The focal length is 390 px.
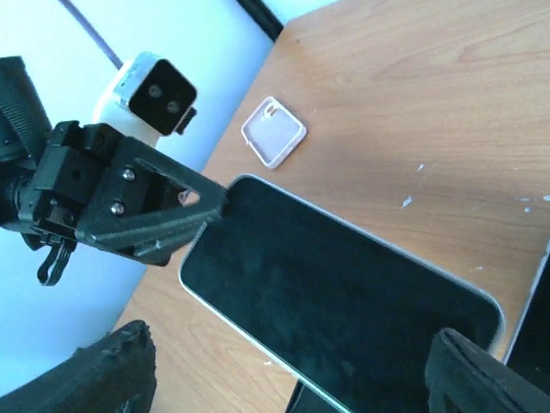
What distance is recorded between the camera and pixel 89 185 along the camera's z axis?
0.228 metres

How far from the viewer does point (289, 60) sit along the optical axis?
683mm

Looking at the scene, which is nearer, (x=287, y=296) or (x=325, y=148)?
(x=287, y=296)

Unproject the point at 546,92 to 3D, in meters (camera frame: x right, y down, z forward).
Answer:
(0.228, -0.095, 0.312)

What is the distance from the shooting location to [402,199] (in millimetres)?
359

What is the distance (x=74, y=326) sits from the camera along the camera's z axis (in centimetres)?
66.6

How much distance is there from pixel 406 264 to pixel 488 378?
0.104 m

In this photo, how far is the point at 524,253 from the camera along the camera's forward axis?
262mm

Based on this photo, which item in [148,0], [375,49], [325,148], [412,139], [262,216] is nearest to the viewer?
[262,216]

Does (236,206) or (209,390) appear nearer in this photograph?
(236,206)

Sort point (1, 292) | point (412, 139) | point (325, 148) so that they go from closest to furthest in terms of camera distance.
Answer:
point (412, 139) → point (325, 148) → point (1, 292)

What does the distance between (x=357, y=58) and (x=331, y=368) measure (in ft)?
1.554

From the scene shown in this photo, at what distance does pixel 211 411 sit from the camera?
0.386 m

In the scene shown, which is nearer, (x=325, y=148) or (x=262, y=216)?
(x=262, y=216)

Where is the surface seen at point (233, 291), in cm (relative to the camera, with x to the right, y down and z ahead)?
(-2.1, 4.2, 19.2)

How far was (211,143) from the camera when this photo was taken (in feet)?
2.584

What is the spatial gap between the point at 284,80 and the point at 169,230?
0.499m

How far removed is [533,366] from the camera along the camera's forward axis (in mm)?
219

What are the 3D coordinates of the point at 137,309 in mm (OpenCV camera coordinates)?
(-210, 158, 596)

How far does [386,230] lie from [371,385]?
0.213m

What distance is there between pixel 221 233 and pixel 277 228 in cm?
3.1

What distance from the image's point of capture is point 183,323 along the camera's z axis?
0.496 meters

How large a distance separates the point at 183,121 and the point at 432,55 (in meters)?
0.311
